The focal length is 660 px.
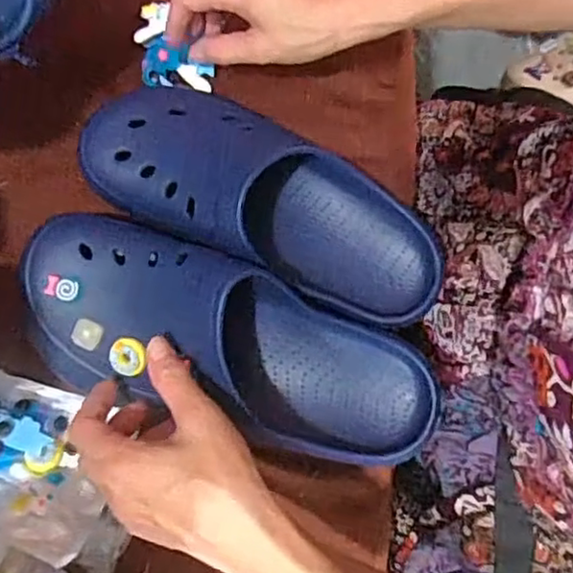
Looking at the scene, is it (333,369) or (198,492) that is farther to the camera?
(333,369)

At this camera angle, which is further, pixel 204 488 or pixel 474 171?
pixel 474 171

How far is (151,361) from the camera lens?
0.376 m

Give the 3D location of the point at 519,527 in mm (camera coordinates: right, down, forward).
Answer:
(154, 158, 459)

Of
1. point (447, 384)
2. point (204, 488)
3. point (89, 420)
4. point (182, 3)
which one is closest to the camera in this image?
point (204, 488)

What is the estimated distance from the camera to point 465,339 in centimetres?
47.3

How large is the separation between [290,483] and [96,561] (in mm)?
139

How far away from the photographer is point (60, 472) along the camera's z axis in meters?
0.430

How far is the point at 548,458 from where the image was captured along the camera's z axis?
32.0 centimetres

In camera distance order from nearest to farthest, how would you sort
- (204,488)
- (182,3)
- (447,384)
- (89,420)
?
(204,488) < (89,420) < (182,3) < (447,384)

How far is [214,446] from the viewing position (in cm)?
33.5

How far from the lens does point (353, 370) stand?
1.465ft

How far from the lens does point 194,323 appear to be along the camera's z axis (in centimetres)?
39.7

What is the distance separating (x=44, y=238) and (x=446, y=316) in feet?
0.947

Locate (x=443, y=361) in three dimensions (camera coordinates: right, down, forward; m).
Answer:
(0.117, 0.055, 0.503)

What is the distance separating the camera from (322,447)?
42.0 centimetres

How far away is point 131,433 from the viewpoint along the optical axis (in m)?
0.403

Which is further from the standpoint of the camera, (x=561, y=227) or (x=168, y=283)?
(x=168, y=283)

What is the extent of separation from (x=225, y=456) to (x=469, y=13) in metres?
0.311

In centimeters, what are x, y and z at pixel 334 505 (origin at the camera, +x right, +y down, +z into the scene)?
(3.2, 14.6, 46.0)

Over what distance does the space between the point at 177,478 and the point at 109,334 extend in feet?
0.402

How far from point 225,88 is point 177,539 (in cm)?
31.4

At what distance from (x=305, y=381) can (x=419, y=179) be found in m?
0.247
